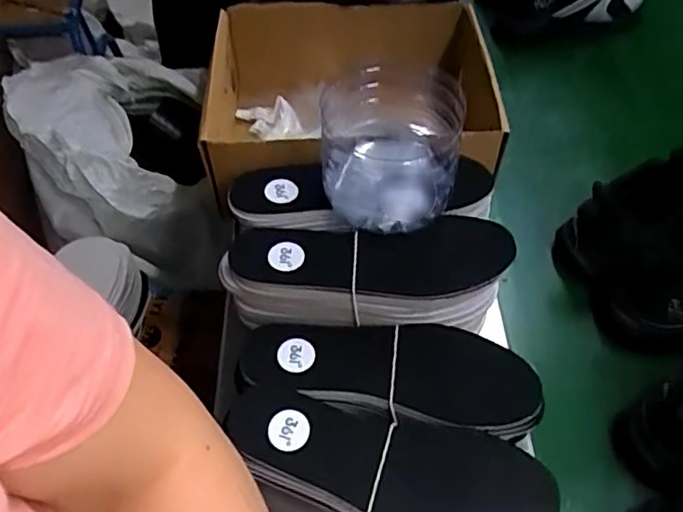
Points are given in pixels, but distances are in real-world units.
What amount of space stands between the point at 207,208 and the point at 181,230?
57mm

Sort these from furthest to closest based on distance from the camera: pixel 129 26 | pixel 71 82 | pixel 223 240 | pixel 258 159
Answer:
pixel 129 26 > pixel 71 82 > pixel 223 240 > pixel 258 159

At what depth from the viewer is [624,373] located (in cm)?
50.5

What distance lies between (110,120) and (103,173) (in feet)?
0.503

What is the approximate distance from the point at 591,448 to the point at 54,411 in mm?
411

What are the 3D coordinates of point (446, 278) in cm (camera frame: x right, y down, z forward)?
(7.6, 1.6, 44.1)

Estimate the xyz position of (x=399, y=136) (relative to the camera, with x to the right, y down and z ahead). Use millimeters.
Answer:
(48, -98, 501)

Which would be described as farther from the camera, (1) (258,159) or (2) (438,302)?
(1) (258,159)

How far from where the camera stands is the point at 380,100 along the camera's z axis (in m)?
0.480

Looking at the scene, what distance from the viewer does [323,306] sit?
45.3 centimetres

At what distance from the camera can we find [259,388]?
422 millimetres

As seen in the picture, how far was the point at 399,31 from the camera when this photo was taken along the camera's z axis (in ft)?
2.224

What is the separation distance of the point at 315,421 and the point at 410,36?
0.472m

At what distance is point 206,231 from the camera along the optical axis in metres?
0.980

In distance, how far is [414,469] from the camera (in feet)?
1.278

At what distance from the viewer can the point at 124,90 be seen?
3.830ft

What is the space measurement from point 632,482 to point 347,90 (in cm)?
36.6

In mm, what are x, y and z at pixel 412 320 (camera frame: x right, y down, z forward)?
(53, 48, 455)

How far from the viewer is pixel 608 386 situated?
1.634 feet

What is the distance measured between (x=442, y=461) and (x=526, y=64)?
0.611 meters

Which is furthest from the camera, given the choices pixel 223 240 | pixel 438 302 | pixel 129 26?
pixel 129 26

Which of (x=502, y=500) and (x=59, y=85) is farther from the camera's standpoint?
(x=59, y=85)

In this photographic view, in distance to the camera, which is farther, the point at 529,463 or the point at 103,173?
the point at 103,173
